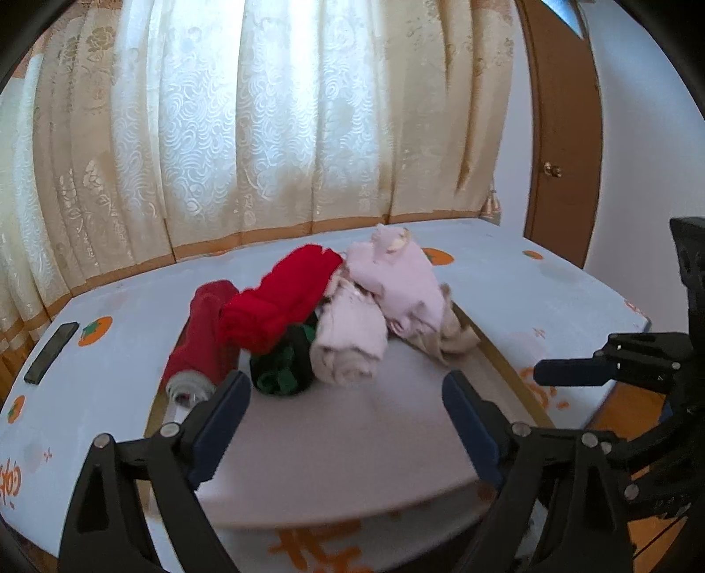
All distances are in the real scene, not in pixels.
point (153, 293)–point (120, 260) distance: 0.173 m.
farther object (point (153, 293) | point (537, 177)): Point (537, 177).
depth at point (217, 273): 0.437 m.
depth at point (476, 278): 0.380 m.
true distance point (476, 278) to point (248, 428): 0.366 m.
